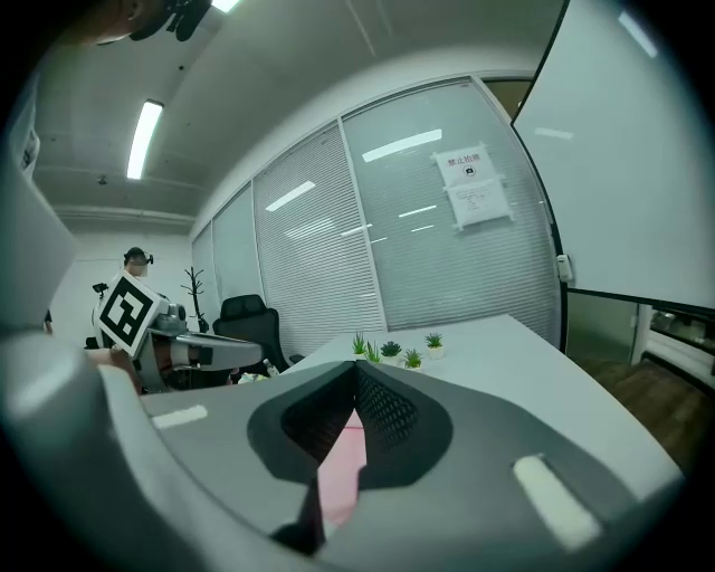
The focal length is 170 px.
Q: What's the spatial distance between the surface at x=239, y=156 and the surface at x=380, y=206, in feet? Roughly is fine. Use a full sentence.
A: The distance separating the surface at x=239, y=156 and the surface at x=380, y=206 is roughly 7 ft.
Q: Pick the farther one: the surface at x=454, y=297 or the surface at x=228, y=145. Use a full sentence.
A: Between the surface at x=228, y=145 and the surface at x=454, y=297, the one that lies farther from the camera is the surface at x=228, y=145.
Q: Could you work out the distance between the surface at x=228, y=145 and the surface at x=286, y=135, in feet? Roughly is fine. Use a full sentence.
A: The real-world distance between the surface at x=228, y=145 and the surface at x=286, y=135 is approximately 5 ft.
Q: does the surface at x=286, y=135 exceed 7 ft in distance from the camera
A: no
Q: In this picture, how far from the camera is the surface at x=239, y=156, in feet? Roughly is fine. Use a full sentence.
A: The range from the camera to the surface at x=239, y=156 is 5 ft.
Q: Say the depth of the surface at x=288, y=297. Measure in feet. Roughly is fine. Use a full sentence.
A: The surface at x=288, y=297 sits 4 ft from the camera.
